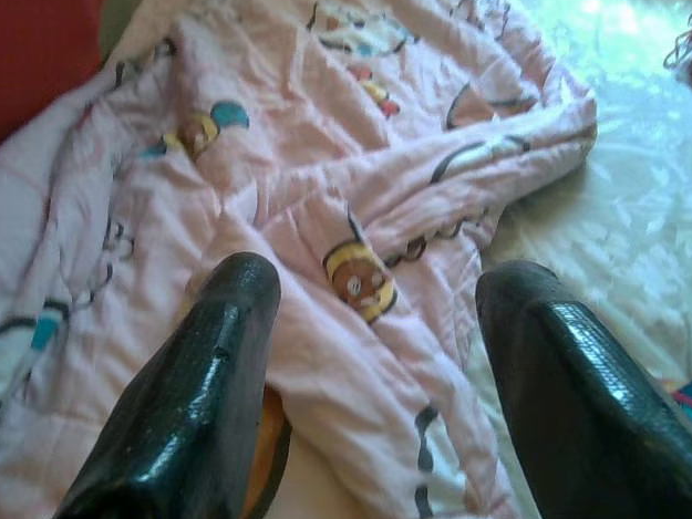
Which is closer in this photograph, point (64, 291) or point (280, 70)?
point (64, 291)

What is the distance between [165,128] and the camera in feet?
1.75

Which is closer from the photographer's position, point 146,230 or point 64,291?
point 64,291

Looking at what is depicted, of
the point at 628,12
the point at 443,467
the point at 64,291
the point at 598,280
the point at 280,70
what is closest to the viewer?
the point at 443,467

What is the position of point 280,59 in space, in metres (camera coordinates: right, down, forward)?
(-0.096, -0.292, 0.654)

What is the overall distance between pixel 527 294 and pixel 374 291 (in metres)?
0.28

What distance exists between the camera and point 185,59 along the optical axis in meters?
0.58

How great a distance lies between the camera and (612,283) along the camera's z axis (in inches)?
19.18

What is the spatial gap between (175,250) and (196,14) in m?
0.45

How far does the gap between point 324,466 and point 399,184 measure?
0.911ft

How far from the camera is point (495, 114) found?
616mm

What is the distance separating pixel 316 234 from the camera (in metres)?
0.37

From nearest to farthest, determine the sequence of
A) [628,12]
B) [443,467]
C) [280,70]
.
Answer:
[443,467]
[280,70]
[628,12]

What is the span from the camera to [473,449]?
0.30 m

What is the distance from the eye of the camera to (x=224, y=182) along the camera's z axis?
47.9 centimetres

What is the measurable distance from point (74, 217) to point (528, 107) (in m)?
0.58

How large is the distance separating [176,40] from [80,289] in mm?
396

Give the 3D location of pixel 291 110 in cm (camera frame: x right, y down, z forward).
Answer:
(-7.0, -19.3, 58.1)

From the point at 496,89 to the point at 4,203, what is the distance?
63.4 cm

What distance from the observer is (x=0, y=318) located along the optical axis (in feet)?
1.05

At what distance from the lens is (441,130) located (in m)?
0.60

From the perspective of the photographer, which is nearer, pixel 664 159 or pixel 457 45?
pixel 664 159

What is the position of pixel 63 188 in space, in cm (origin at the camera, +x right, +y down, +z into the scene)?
(-26.0, -6.5, 41.2)
